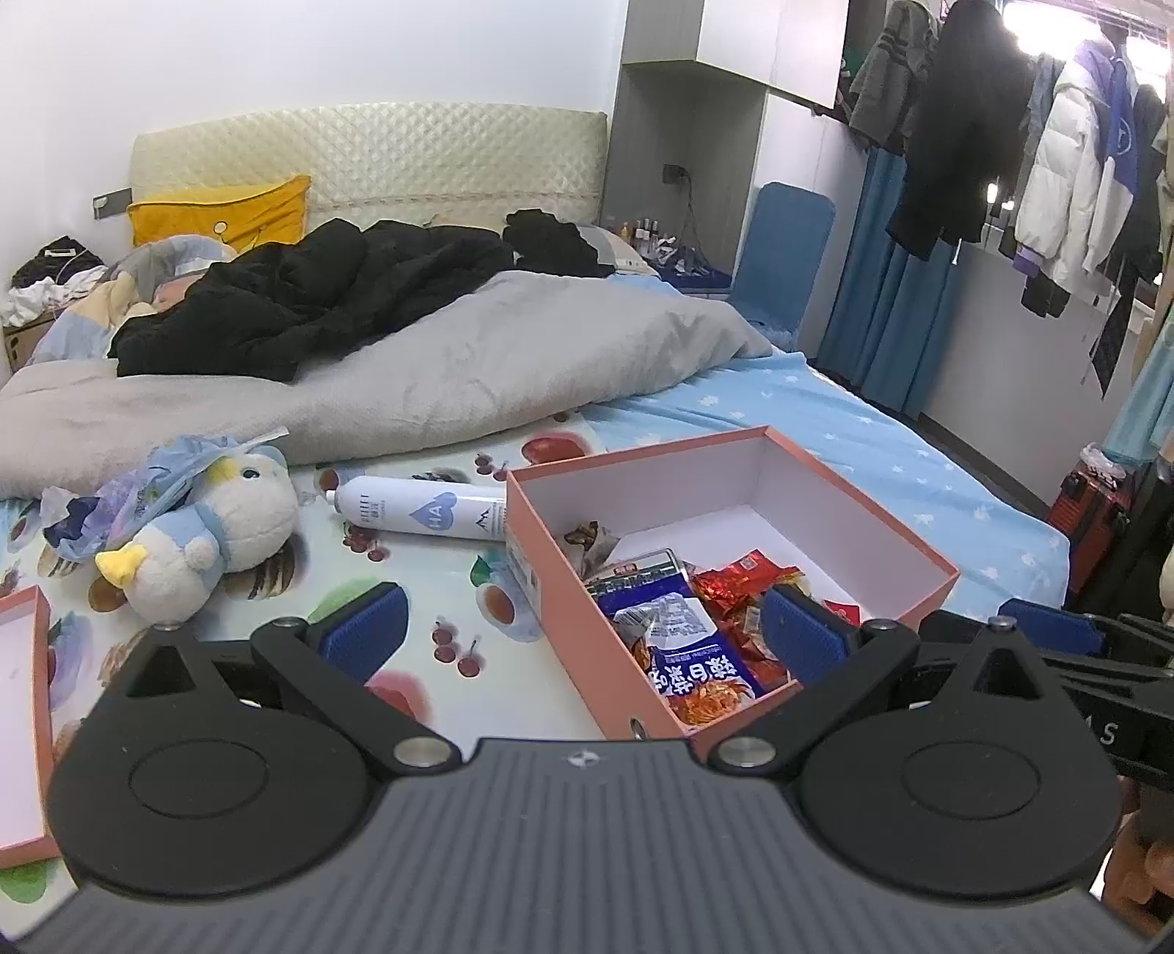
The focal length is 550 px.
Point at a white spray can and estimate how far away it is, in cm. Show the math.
Pixel: (434, 508)
Opposite edges: (413, 533), (418, 480)
Apparent span = √((418 − 413)² + (533 − 480)²) = 53 px
Real span ≈ 5.8 cm
Distance from the camera = focal length × real span ÷ apparent span = 550 × 5.8 ÷ 53 = 60.2 cm
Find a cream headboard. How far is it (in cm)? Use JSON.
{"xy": [376, 160], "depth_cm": 162.8}
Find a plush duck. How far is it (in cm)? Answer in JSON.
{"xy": [238, 514], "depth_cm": 45.9}
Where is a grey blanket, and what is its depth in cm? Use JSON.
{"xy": [523, 349], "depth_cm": 83.6}
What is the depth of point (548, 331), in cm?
89.1
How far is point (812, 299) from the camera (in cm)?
240.4
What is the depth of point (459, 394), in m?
0.740
